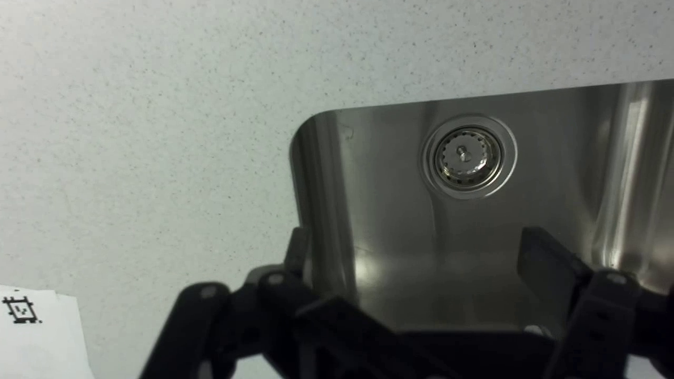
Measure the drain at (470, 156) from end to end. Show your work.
Real span ≈ 11.7 cm
Endpoints: (424, 160), (516, 153)
Span in the image = √((516 − 424)² + (160 − 153)²) = 92 px
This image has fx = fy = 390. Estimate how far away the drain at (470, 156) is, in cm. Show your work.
Depth = focal length × real span / span in the image = 390 × 11.7 / 92 = 49.6 cm
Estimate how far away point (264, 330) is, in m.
0.116
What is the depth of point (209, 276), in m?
0.418
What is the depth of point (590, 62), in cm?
30.0
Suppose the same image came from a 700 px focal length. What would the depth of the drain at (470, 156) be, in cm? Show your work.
Depth = focal length × real span / span in the image = 700 × 11.7 / 92 = 89.0 cm
